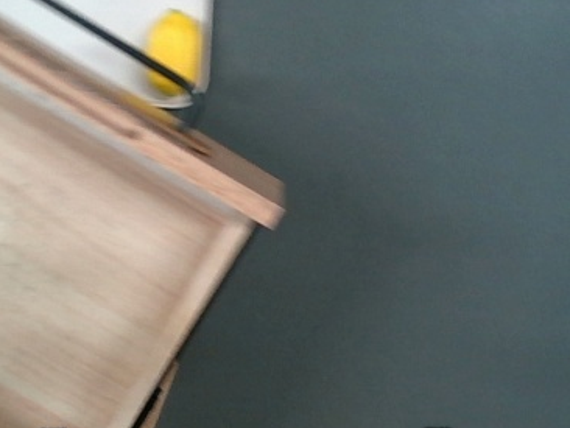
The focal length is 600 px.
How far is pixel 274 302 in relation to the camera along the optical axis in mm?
685

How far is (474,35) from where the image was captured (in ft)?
2.07

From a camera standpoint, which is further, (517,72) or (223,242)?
(517,72)

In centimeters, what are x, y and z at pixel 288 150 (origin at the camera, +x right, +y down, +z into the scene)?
(0.4, -6.8, 65.1)

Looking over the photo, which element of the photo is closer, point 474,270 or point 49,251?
point 49,251

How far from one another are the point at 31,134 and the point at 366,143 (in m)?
0.38

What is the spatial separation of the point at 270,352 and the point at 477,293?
0.816 ft

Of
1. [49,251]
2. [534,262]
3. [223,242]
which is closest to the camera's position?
[223,242]

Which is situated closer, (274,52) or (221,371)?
(274,52)

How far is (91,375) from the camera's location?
0.38 meters

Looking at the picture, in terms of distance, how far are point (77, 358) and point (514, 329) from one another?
51.4 cm

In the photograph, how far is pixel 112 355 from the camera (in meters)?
0.38

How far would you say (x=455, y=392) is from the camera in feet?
2.34

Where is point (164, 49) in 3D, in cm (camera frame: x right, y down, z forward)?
(-11.9, -16.2, 59.3)

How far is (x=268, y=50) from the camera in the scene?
24.81 inches

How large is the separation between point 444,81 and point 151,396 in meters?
0.44

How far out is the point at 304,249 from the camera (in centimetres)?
67.3

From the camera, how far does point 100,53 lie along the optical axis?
2.056 feet

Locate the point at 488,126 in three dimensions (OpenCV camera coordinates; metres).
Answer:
(0.219, -0.094, 0.651)

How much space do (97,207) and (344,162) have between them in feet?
1.12

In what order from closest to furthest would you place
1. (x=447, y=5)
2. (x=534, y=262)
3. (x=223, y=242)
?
(x=223, y=242) < (x=447, y=5) < (x=534, y=262)

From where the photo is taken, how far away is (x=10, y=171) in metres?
0.37

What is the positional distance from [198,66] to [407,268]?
0.32 meters
